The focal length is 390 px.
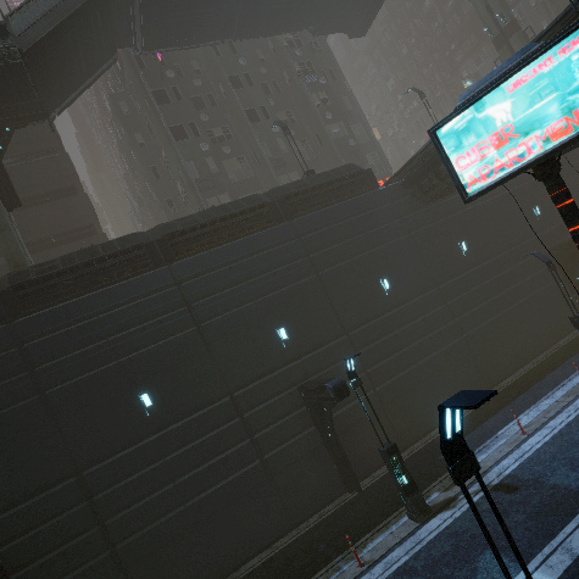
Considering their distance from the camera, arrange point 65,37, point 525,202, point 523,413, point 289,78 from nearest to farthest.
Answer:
1. point 523,413
2. point 65,37
3. point 525,202
4. point 289,78

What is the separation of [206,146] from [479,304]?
21484 millimetres

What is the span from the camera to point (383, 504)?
45.4ft

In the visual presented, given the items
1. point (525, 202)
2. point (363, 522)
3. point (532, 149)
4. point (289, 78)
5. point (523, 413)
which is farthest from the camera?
point (289, 78)

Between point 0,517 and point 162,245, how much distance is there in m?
11.1

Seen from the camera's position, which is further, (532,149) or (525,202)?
(525,202)

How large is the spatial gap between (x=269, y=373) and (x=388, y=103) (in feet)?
229

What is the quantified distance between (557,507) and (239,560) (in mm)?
11088

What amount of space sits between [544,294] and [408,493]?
1638cm

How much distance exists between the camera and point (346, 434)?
16936mm

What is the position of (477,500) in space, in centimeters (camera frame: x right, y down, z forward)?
(578, 650, 1153)

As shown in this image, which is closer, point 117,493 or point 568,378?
point 117,493

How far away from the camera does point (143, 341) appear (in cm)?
1524

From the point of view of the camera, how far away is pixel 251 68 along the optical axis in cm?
3242

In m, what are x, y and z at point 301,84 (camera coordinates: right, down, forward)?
(1.04, -16.90, 33.57)

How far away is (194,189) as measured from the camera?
2822cm

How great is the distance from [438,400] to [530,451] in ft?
20.0

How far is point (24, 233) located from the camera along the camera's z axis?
2503 cm

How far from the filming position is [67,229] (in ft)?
88.5

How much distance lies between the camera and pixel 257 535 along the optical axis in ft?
48.5

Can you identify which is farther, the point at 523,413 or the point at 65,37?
the point at 65,37

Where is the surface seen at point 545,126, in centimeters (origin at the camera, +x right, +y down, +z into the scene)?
(408, -258, 633)

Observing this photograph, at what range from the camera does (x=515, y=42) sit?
1312 inches
